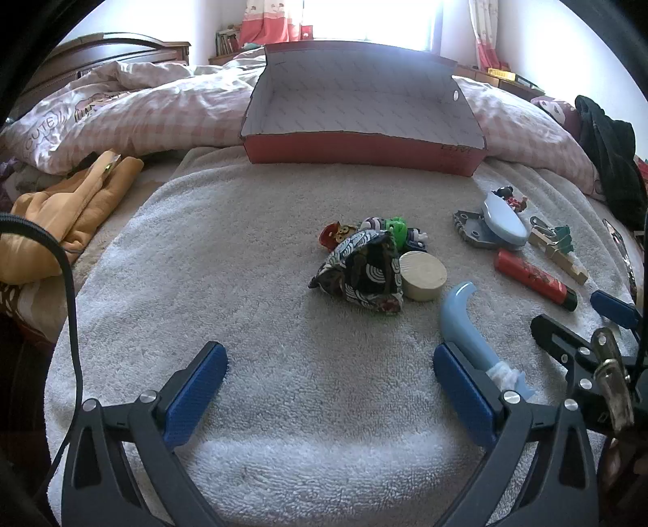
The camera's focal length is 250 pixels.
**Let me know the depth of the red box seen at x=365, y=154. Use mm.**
241 mm.

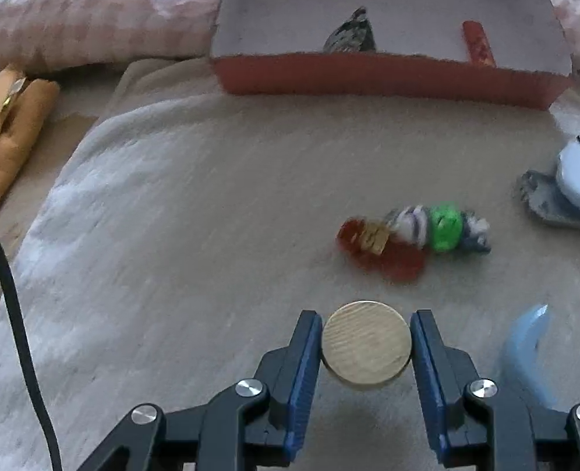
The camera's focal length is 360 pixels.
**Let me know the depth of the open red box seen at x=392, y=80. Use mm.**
227 mm.

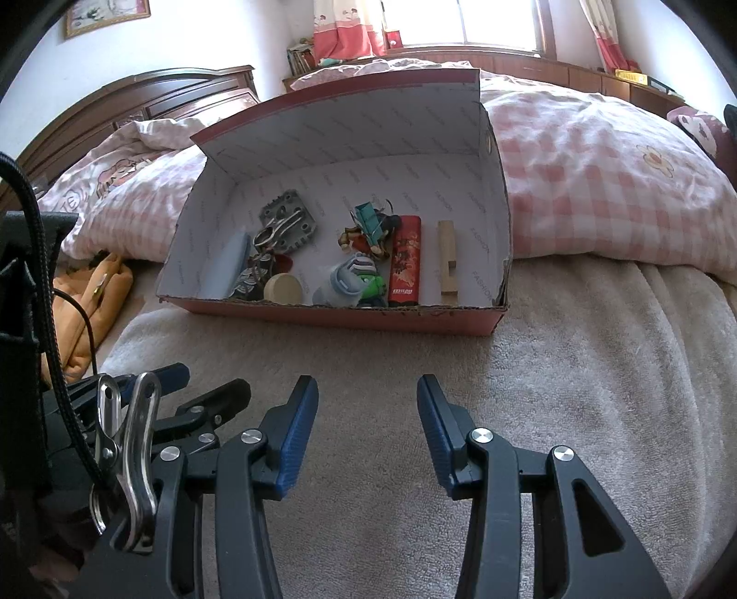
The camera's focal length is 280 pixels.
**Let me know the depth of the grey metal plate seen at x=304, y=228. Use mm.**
226 mm.

